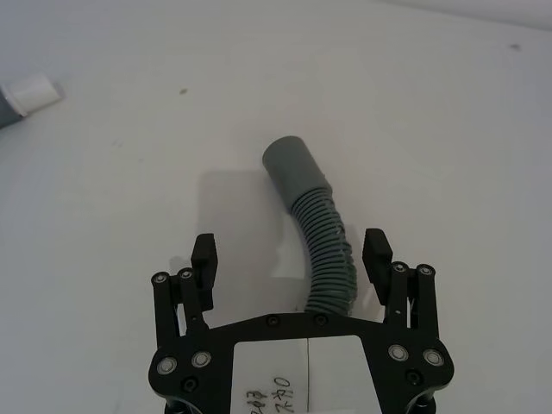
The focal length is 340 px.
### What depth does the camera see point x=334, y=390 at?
9.5 cm

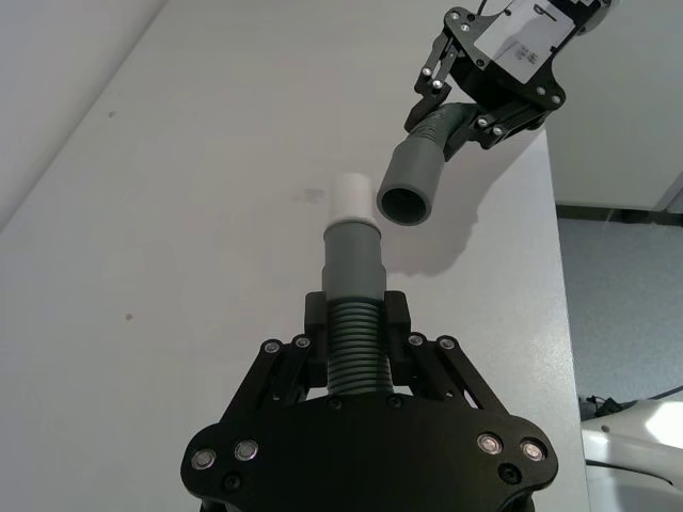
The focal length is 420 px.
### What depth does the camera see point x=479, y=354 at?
28.8 cm

